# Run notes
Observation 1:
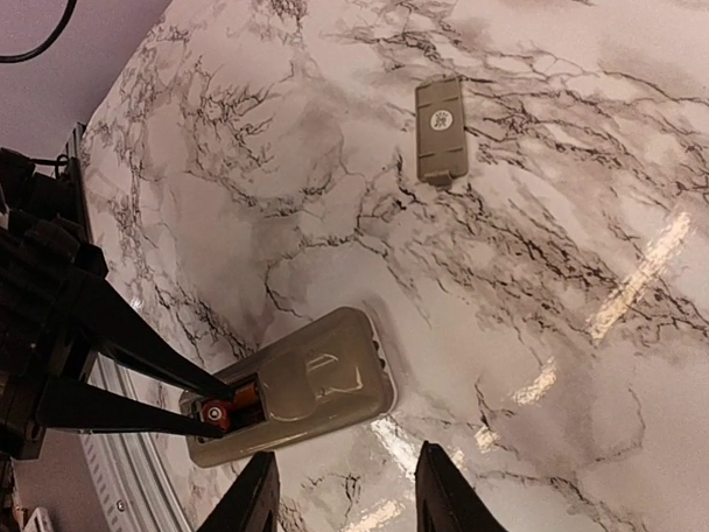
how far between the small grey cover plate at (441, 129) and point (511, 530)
17.6 centimeters
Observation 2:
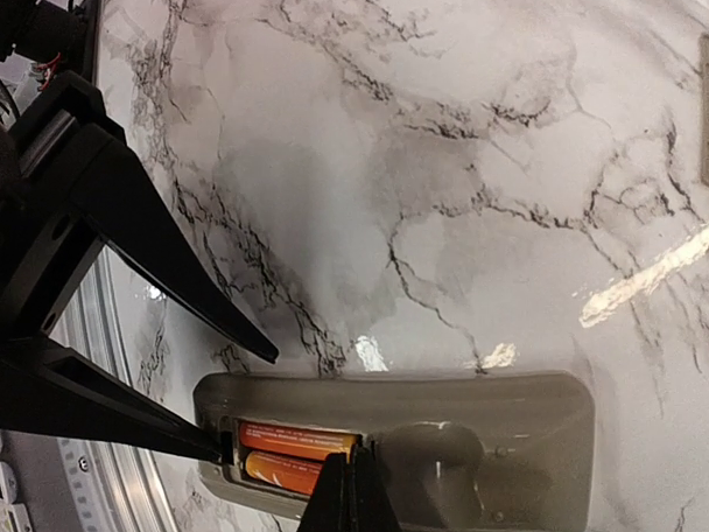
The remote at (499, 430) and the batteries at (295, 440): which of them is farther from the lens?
the batteries
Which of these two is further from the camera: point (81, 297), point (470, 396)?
point (81, 297)
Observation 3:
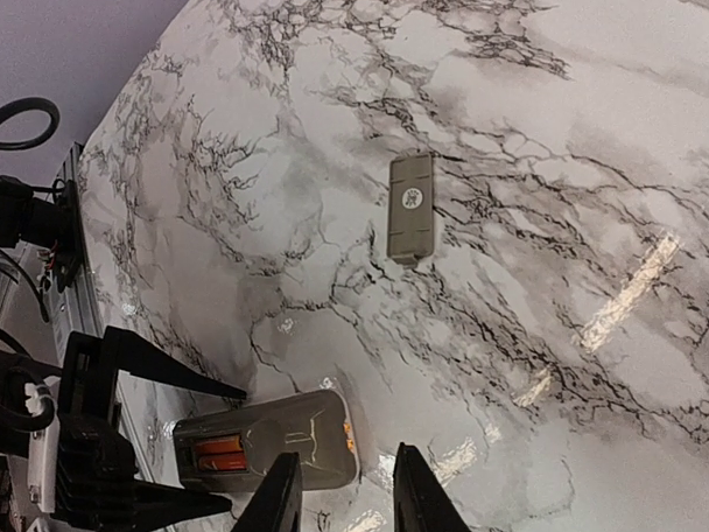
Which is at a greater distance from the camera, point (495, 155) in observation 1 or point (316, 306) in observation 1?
point (316, 306) in observation 1
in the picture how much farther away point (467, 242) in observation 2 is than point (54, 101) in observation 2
3.7 centimeters
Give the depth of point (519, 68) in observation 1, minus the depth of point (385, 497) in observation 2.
9.5 centimeters
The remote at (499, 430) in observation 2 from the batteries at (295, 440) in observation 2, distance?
5.7 centimeters
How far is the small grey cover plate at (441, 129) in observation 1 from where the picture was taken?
18.0 centimeters
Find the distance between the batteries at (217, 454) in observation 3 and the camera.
20.2 centimeters
